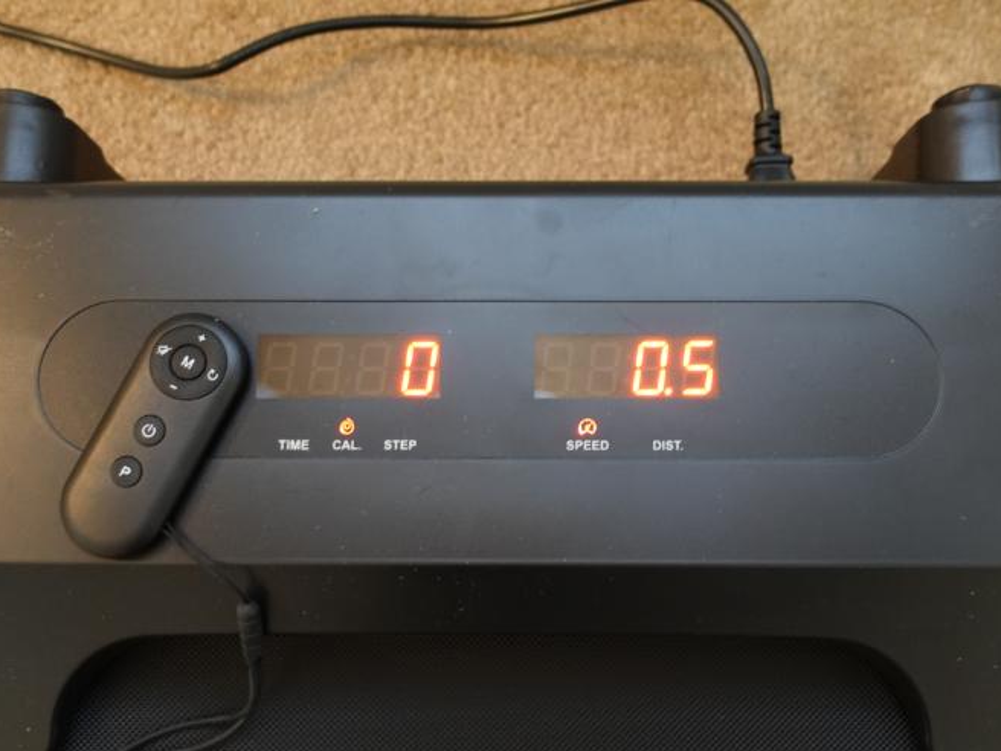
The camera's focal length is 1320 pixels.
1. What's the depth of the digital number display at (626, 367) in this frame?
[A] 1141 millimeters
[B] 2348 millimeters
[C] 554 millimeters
[C]
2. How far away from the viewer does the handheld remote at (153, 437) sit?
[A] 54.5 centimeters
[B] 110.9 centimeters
[A]
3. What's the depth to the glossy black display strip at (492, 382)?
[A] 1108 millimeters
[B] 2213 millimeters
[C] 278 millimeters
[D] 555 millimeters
[D]
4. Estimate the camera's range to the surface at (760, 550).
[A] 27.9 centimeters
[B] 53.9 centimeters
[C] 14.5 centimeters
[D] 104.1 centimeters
[B]
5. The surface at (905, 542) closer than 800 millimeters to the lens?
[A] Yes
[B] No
[A]
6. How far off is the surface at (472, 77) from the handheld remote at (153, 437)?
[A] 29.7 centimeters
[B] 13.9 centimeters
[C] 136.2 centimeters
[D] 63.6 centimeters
[A]
